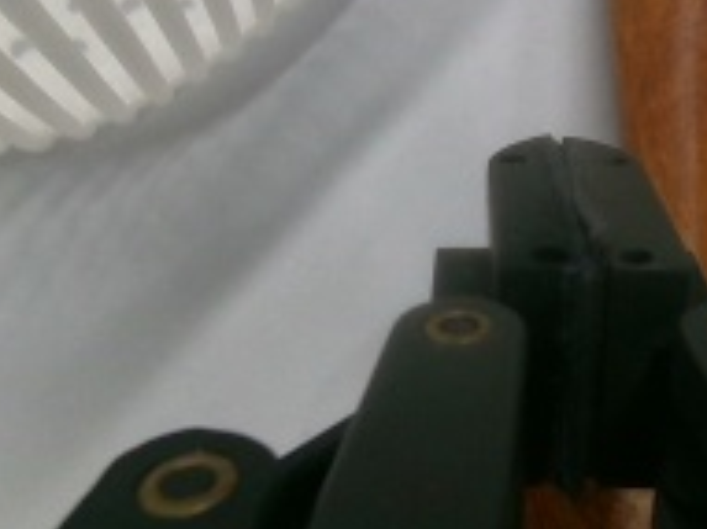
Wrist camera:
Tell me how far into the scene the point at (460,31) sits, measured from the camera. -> 0.144m.
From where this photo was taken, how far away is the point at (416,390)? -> 0.070m.
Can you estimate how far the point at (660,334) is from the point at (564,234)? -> 0.016m.
